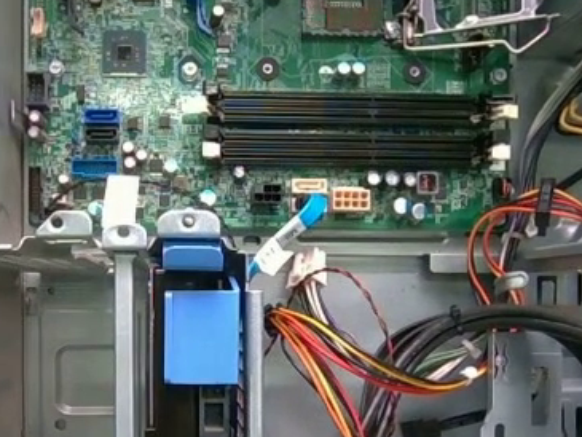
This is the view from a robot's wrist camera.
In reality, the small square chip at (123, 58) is 0.021 metres wide.
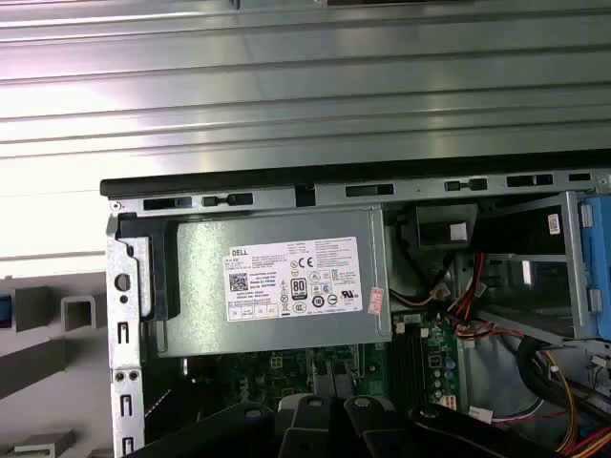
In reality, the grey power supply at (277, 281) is 0.077 metres wide.
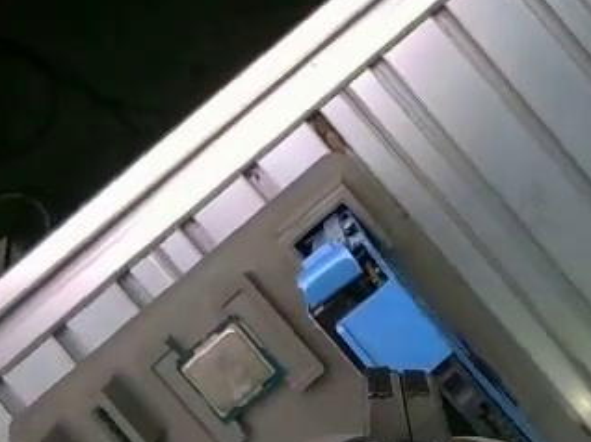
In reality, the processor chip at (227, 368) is 0.034 metres wide.
